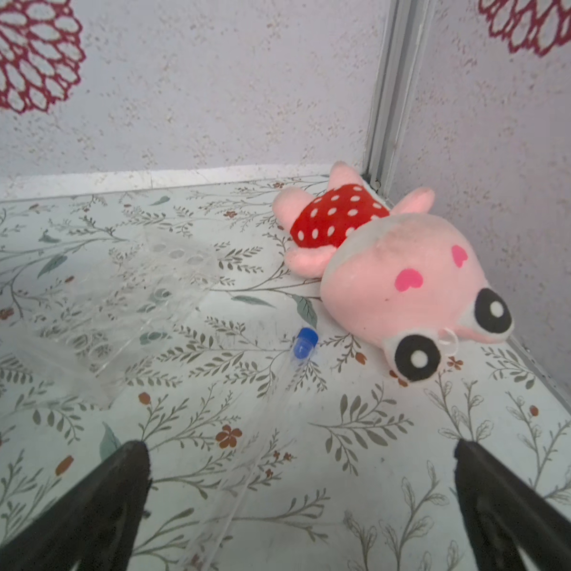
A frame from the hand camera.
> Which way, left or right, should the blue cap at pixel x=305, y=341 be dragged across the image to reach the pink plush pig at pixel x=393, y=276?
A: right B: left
A
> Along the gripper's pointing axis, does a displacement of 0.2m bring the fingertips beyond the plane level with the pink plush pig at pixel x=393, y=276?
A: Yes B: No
A
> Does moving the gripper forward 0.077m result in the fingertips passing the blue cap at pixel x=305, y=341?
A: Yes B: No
B
